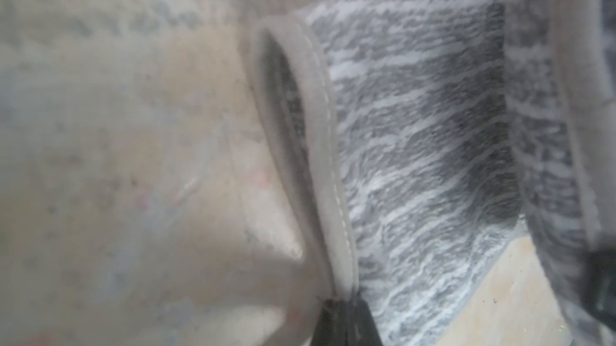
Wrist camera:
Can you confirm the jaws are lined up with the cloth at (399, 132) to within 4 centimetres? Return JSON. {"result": false}
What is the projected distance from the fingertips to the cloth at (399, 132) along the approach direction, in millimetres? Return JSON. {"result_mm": 18}
